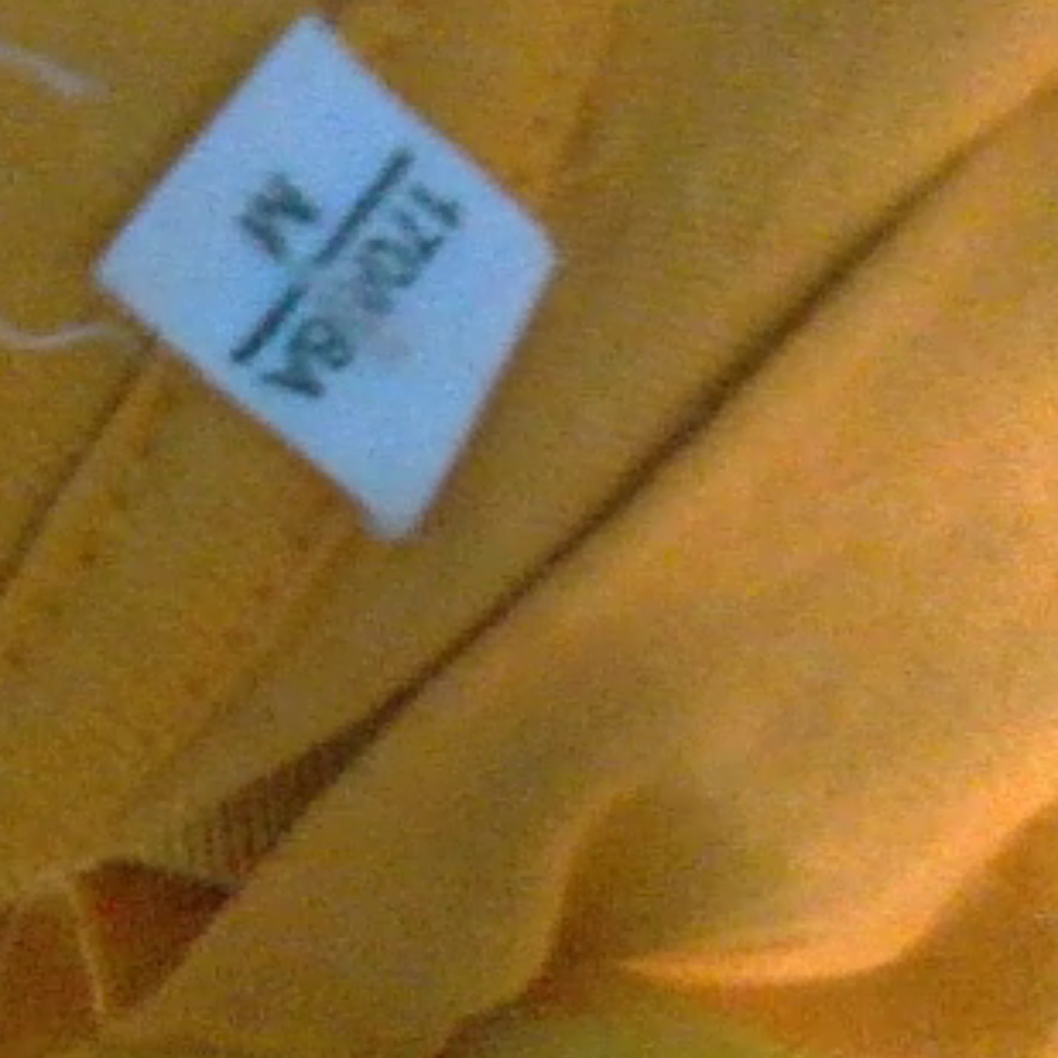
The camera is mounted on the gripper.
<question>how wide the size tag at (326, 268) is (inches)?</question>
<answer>0.8 in</answer>
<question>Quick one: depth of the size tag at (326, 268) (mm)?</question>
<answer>67 mm</answer>
